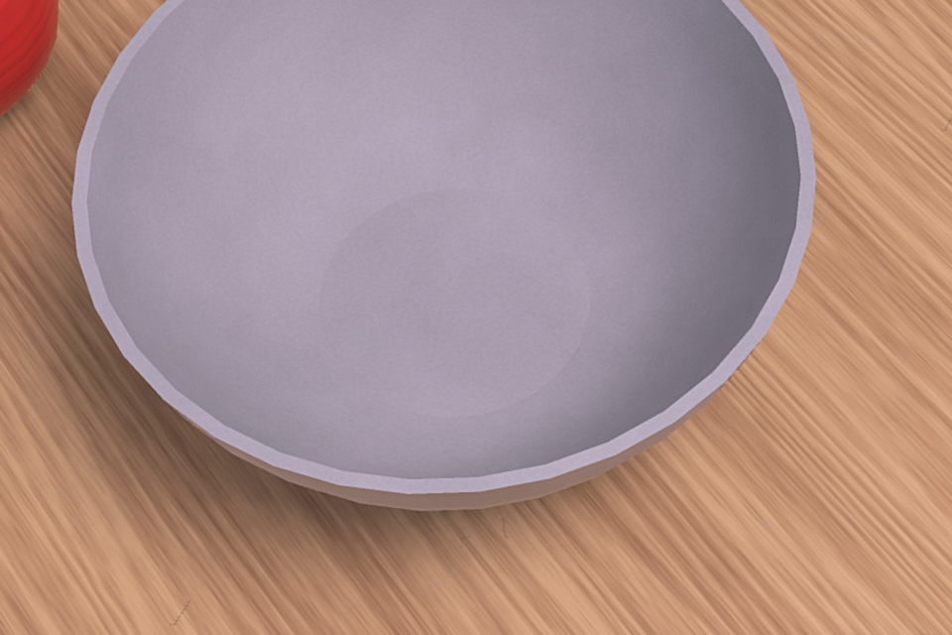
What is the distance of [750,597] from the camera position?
1.411ft

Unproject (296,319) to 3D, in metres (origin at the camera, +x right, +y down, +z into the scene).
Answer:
(-0.040, 0.001, 0.464)

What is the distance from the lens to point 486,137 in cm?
48.6

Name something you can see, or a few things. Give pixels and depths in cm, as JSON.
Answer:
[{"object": "bowl", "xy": [442, 230], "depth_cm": 47.7}]

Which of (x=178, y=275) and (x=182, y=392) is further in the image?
(x=178, y=275)

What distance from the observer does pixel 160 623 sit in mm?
432

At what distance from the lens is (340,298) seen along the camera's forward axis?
468mm

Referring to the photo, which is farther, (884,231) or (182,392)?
(884,231)

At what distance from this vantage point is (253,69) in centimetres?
47.0

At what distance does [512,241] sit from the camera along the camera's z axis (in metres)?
0.474

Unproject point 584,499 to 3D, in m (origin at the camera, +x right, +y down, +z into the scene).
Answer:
(0.023, 0.038, 0.443)

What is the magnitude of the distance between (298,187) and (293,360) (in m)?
0.044

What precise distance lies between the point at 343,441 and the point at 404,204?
0.215 feet

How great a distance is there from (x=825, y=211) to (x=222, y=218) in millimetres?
136

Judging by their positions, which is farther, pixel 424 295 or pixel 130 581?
pixel 424 295

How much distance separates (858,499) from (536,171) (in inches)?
4.16

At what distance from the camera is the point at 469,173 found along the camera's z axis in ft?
1.588

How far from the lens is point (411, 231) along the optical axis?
1.565ft
